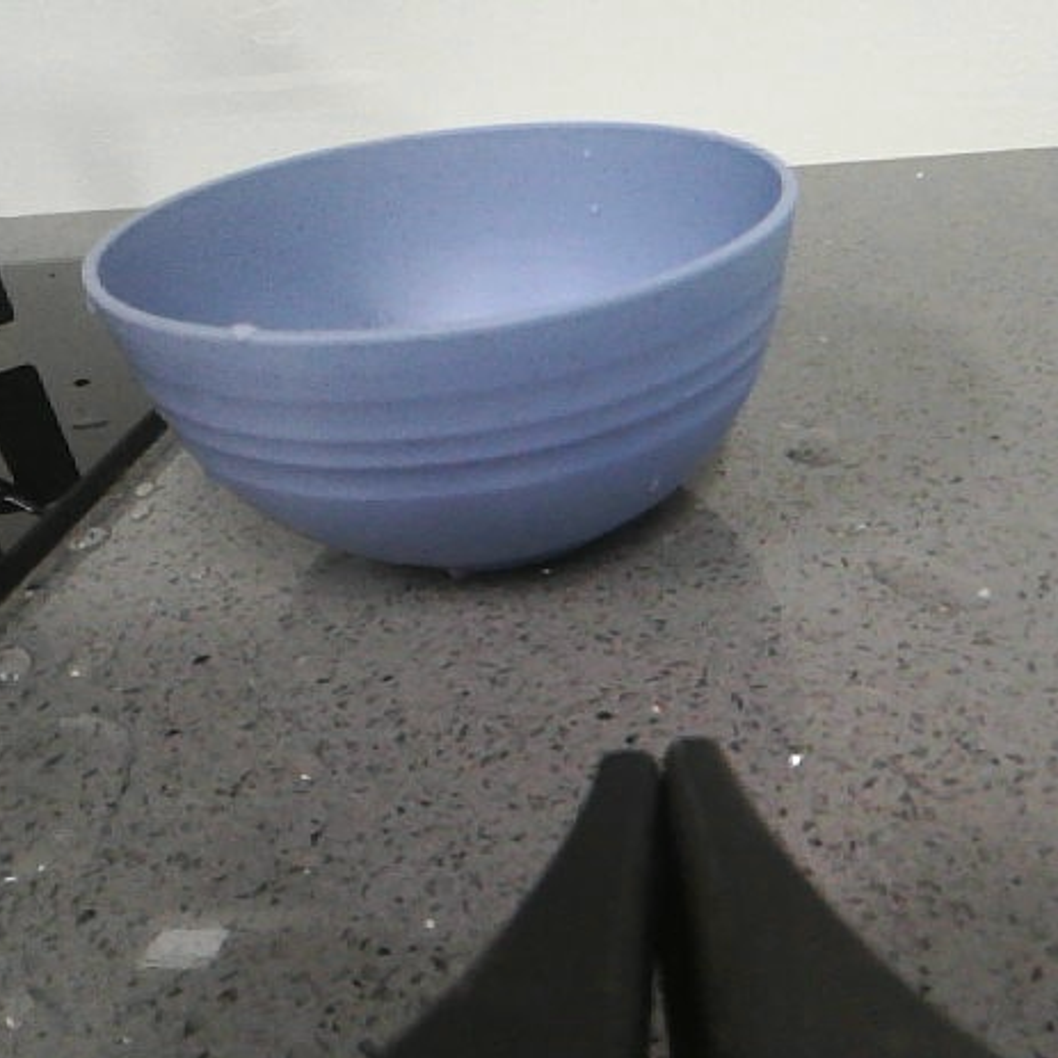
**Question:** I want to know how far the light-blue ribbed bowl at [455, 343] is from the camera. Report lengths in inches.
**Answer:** About 7in

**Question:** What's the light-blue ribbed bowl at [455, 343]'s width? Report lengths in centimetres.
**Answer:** About 12cm

